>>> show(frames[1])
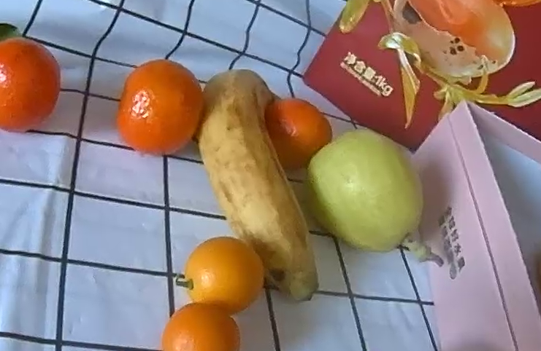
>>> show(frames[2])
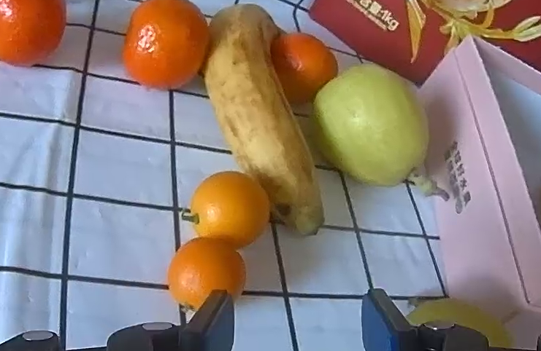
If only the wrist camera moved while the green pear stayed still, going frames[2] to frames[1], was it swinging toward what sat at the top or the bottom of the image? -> the top
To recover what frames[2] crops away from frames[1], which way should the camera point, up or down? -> up
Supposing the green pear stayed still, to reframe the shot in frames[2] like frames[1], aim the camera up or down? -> up
